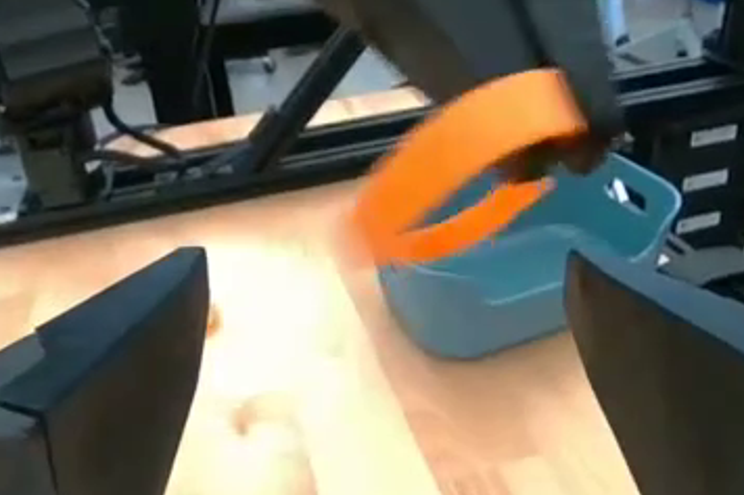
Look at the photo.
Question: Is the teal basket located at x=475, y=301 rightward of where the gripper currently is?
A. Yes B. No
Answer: A

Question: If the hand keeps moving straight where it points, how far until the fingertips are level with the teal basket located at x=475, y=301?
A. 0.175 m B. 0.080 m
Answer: A

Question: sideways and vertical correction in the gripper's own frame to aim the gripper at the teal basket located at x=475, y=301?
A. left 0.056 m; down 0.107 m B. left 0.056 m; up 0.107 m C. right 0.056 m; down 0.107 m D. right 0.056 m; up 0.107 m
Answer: C

